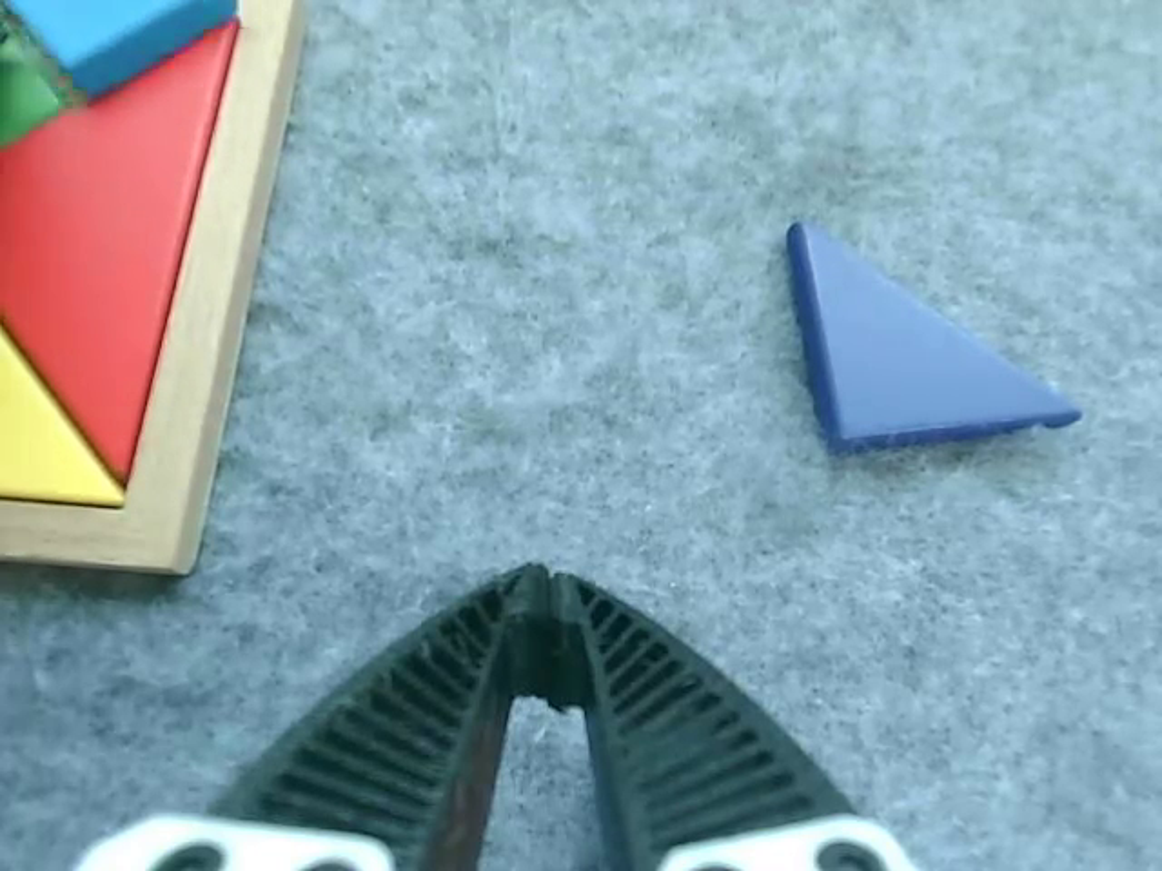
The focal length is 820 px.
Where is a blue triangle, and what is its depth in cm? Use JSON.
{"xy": [901, 376], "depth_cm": 15.4}
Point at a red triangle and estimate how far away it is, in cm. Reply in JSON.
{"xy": [98, 185], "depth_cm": 15.2}
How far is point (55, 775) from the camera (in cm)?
13.3
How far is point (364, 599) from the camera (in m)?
0.144
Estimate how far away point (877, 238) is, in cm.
17.1
